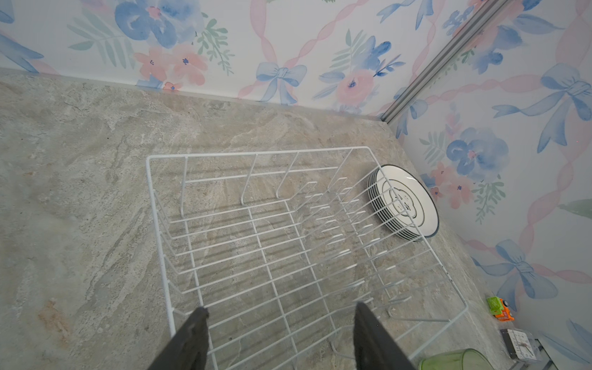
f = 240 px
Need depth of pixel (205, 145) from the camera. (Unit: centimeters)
48.2
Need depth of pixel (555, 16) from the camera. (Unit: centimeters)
61.3
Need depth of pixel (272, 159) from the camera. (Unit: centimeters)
55.2
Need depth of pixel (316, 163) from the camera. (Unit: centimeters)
61.7
